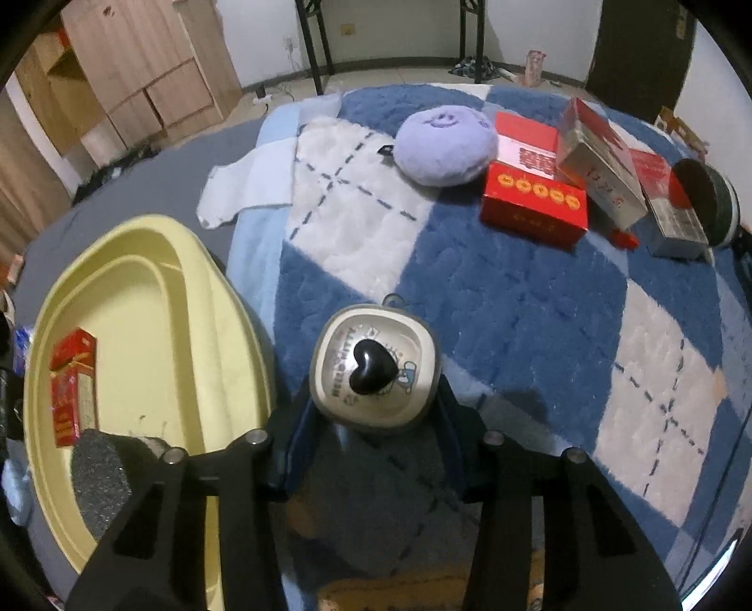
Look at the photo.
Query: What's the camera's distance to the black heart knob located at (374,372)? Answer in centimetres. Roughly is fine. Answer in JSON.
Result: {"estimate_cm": 9}
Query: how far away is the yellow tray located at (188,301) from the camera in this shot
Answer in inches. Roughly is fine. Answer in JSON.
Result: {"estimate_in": 4}
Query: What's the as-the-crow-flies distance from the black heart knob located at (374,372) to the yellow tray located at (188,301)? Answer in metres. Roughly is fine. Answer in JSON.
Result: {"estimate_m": 0.09}
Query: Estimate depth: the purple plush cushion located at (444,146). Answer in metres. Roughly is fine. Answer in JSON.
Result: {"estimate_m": 0.12}
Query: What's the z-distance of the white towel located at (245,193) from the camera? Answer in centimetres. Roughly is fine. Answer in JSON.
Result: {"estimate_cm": 16}
